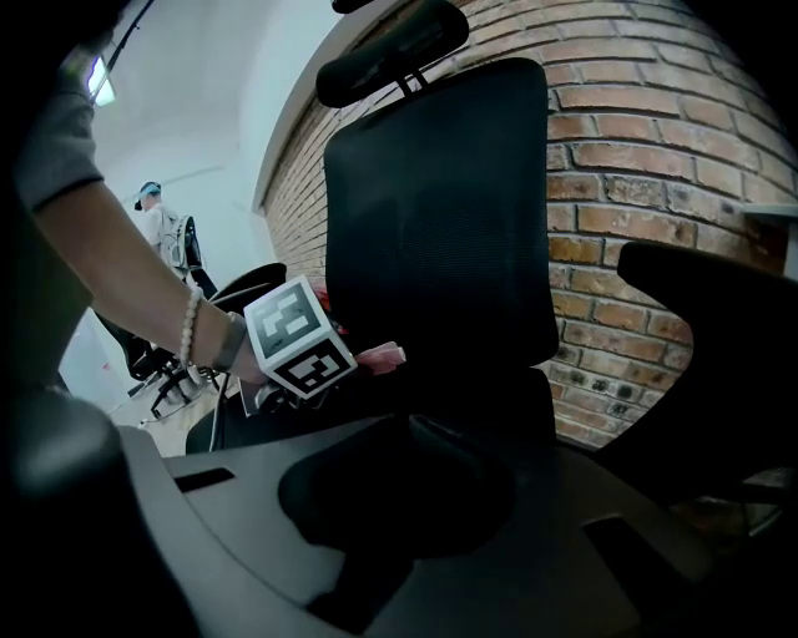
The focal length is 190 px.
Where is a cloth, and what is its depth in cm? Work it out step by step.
Location: (382, 357)
Endpoints: (365, 366), (404, 352)
Apparent span = sqrt((404 - 365)^2 + (366 - 352)^2) = 41 px
Actual span ≈ 6.7 cm
Depth = focal length * actual span / apparent span = 190 * 6.7 / 41 = 31.0 cm
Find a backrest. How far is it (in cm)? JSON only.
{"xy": [437, 211], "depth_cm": 28.5}
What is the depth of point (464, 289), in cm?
28.6
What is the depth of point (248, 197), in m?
1.514
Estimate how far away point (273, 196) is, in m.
1.354
